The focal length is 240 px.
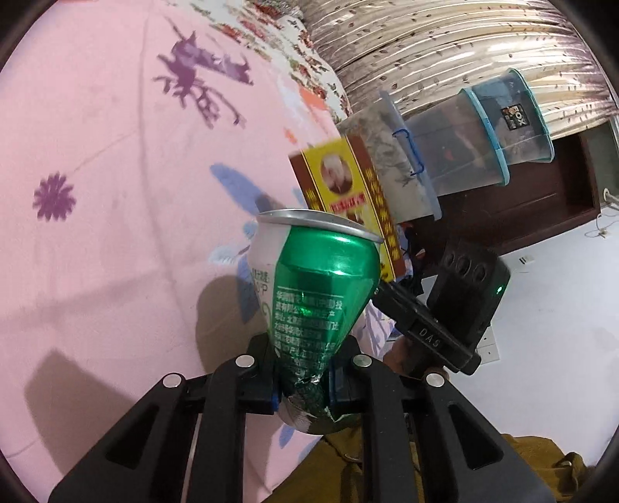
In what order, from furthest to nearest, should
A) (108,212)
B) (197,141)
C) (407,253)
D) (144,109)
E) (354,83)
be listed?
(354,83)
(407,253)
(197,141)
(144,109)
(108,212)

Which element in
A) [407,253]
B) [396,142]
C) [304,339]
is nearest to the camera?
[304,339]

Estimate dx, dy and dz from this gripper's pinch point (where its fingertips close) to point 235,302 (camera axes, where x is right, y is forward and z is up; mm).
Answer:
(-45, 22, 7)

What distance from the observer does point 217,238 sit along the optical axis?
15.4cm

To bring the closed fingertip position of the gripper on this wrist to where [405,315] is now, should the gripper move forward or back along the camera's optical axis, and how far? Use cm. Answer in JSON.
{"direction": "forward", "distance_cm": 2.2}

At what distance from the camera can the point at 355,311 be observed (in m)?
0.072

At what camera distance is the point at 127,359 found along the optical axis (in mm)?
83

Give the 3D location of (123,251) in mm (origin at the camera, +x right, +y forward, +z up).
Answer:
(-92, 96, 4)

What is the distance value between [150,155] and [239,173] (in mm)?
85

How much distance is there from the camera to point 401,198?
725 millimetres

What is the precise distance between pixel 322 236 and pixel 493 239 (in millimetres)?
1828

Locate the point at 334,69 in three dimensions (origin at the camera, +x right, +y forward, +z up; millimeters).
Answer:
(204, 1186, 1257)

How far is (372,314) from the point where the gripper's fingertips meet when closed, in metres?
0.259

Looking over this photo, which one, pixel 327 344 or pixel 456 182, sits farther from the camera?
pixel 456 182

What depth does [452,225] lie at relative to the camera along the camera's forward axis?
4.677 ft

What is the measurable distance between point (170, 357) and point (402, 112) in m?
1.484

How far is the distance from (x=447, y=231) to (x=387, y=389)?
67.91 inches

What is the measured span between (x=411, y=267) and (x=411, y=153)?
0.615m

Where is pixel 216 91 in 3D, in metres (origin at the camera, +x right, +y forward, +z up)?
(-0.093, 0.196, 0.182)

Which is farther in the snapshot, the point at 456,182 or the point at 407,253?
the point at 407,253

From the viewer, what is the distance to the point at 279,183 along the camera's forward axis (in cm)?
24.2

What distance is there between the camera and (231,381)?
6.7 centimetres

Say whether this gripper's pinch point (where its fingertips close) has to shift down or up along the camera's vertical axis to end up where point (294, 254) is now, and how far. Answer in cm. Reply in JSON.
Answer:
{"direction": "up", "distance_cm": 3.6}

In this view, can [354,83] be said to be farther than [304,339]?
Yes

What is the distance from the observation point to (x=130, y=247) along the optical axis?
0.330ft

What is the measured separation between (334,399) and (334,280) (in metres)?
0.039

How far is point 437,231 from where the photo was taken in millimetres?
1474
